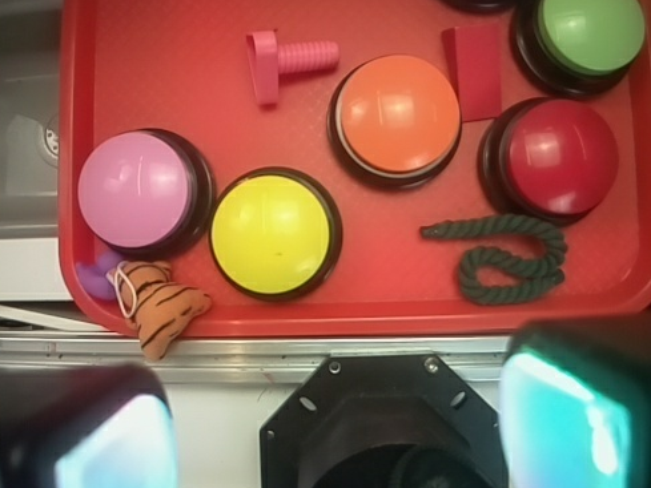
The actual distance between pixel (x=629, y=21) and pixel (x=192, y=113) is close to 29.0 centimeters.
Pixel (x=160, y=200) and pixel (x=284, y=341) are 11.7 centimeters apart.
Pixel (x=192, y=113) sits 29.4 centimeters from the camera.
